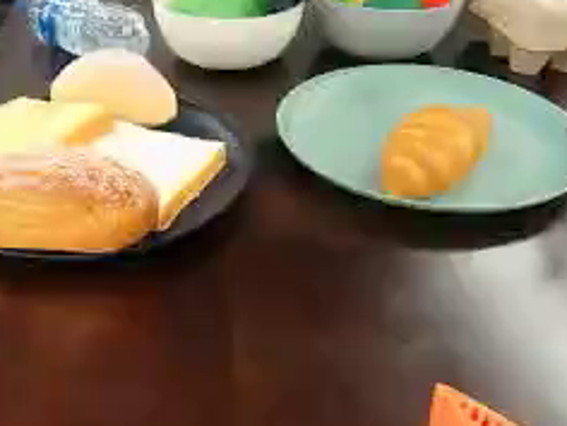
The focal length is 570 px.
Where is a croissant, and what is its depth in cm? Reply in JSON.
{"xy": [438, 150], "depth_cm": 42.0}
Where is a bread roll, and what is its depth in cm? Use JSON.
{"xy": [54, 200], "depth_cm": 34.1}
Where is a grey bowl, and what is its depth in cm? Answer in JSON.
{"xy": [385, 27], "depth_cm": 59.2}
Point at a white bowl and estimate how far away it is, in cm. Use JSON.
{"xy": [229, 39], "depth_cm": 57.6}
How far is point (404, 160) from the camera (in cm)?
41.8
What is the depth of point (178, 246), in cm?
39.4
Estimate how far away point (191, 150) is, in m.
0.449
